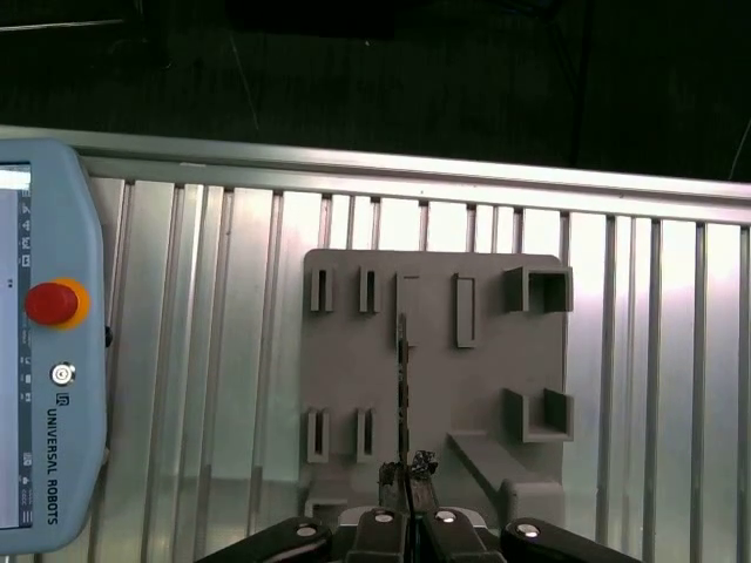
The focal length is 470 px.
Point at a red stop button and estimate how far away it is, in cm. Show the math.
Location: (51, 302)
Edge pixels: (51, 283), (51, 325)
Apparent size = 325 - 283 = 42 px
Real size ≈ 2.8 cm
Depth = focal length × real size / apparent size = 470 × 2.8 / 42 = 31.3 cm
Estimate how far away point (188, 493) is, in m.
0.356
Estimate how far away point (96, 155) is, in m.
0.371
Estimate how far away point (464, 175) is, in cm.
37.9
